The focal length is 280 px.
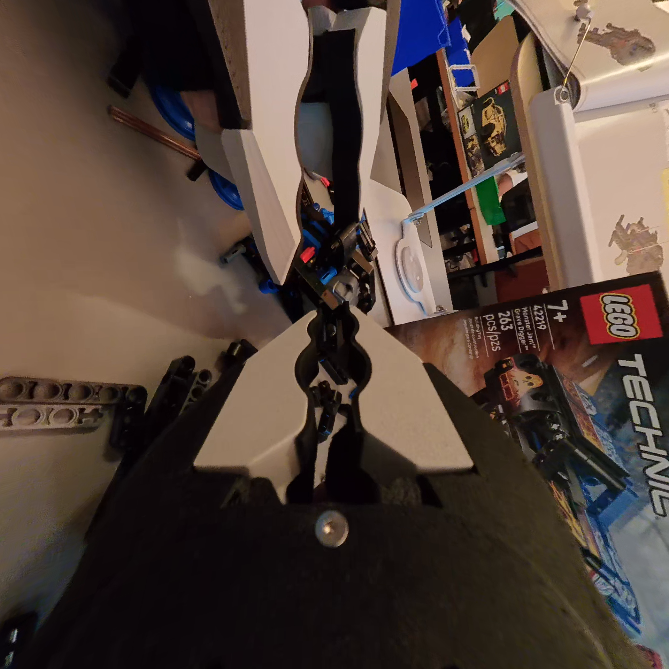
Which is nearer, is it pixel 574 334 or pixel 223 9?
pixel 223 9

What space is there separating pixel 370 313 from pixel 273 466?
229 mm

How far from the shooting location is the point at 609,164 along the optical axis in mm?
246

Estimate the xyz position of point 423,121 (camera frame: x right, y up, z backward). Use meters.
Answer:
(0.910, 2.182, -2.879)

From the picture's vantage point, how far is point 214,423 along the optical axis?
0.07 metres

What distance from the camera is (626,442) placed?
0.16m

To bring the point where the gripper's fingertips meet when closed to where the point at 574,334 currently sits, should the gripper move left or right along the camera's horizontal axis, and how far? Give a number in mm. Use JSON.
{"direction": "right", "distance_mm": 147}

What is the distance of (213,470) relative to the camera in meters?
0.06

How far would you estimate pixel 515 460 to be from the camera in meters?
0.07

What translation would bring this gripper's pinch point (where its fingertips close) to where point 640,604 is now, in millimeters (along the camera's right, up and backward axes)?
(170, -166, -4)

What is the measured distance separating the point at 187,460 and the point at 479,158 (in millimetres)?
2061

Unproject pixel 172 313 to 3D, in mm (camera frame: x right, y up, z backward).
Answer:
(-75, 10, -131)

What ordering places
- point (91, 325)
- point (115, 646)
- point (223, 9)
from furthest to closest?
1. point (91, 325)
2. point (223, 9)
3. point (115, 646)

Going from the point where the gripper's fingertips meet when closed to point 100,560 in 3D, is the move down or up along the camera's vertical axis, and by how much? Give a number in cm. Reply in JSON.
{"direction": "down", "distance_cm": 5.4}

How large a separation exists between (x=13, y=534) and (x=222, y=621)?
0.306ft

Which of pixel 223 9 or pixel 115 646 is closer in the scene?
pixel 115 646

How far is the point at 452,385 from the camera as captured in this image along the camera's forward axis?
86 mm

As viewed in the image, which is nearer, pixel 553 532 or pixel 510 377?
pixel 553 532

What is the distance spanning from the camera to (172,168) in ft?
0.47

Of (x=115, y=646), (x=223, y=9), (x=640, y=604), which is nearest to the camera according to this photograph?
(x=115, y=646)

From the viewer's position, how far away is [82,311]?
0.10 meters

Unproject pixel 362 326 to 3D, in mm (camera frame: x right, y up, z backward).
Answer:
(11, 3, -113)

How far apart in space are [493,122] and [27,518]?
84.05 inches

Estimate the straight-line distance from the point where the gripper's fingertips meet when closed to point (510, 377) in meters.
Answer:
0.13

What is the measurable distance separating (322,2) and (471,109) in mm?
2027

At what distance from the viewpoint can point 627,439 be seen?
159 mm

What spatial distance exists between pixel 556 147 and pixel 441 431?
289 mm
